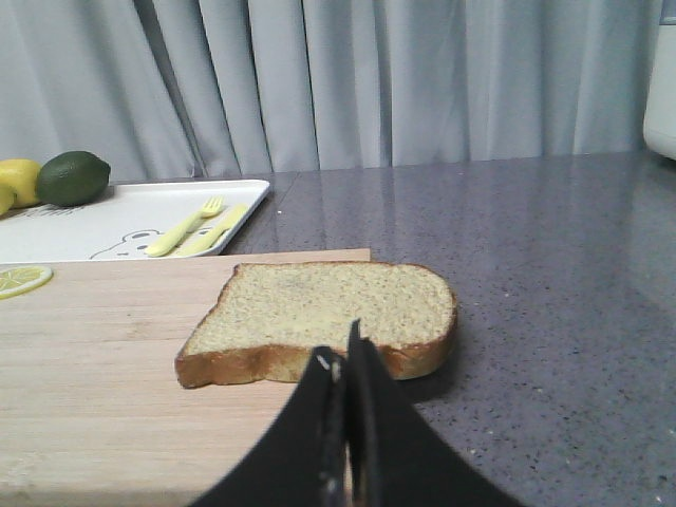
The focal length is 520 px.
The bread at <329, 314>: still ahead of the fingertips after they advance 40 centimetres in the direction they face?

no

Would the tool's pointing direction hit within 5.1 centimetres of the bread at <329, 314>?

no

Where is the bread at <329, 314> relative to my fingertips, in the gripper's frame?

left by 0.7 centimetres / down by 6.8 centimetres / forward by 15.7 centimetres

